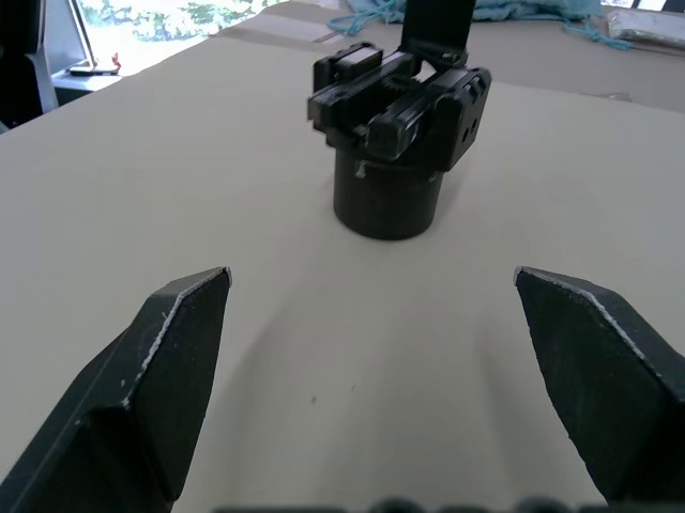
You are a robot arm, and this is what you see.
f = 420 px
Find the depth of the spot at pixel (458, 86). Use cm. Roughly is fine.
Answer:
15 cm
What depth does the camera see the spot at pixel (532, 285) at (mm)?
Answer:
96 mm
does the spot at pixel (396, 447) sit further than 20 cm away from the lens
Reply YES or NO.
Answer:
NO
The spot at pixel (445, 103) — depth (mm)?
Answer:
145 mm
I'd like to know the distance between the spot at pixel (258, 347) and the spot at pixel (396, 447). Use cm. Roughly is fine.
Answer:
5 cm
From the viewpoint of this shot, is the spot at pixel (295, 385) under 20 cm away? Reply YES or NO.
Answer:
YES
